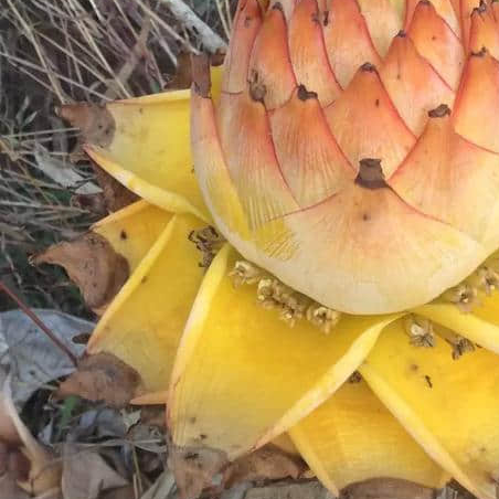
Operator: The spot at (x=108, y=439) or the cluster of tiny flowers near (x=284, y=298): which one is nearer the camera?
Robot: The cluster of tiny flowers near (x=284, y=298)
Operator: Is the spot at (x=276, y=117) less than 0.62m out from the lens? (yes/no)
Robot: Yes
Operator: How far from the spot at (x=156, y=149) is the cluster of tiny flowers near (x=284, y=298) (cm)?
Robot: 10.5cm
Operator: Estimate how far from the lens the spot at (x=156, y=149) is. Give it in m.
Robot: 0.552m
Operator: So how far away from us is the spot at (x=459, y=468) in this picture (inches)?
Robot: 18.5in
